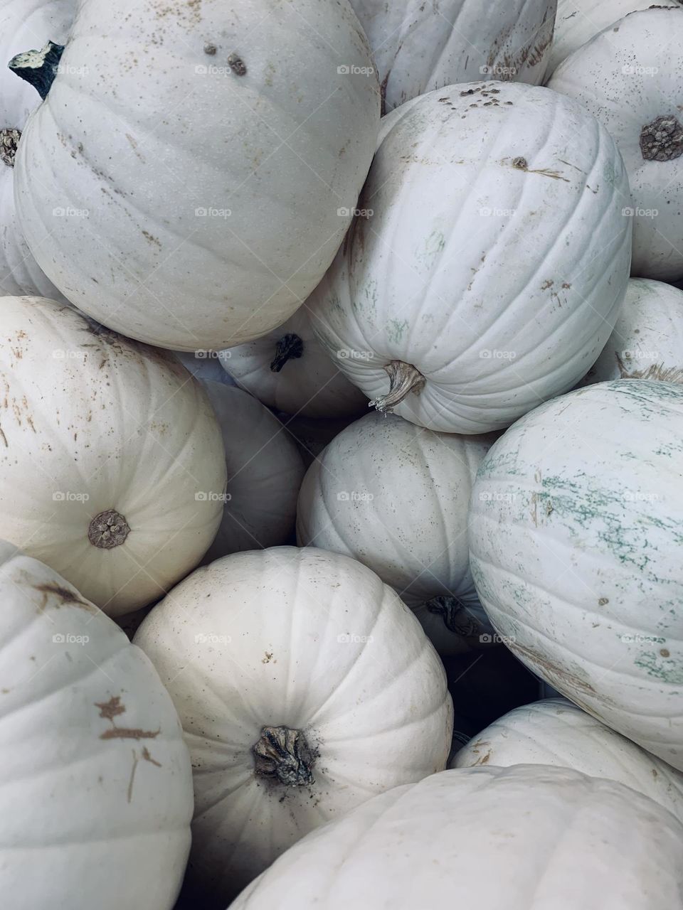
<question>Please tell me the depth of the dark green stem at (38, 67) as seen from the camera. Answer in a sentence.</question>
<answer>From where the picture was taken, the dark green stem at (38, 67) is about 0.776 metres away.</answer>
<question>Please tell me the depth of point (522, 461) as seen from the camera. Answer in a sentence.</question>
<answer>From where the picture was taken, point (522, 461) is about 0.842 metres away.</answer>
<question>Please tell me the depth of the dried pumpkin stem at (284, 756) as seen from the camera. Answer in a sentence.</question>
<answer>From where the picture was taken, the dried pumpkin stem at (284, 756) is about 0.805 metres away.</answer>
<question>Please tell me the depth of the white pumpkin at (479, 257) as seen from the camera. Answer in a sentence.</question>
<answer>From where the picture was taken, the white pumpkin at (479, 257) is about 0.832 metres away.</answer>
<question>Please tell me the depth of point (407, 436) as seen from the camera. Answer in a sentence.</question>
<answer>From where the picture was taken, point (407, 436) is about 1.018 metres away.</answer>
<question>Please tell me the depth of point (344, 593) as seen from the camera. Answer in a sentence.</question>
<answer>From where the picture was taken, point (344, 593) is about 0.868 metres away.</answer>
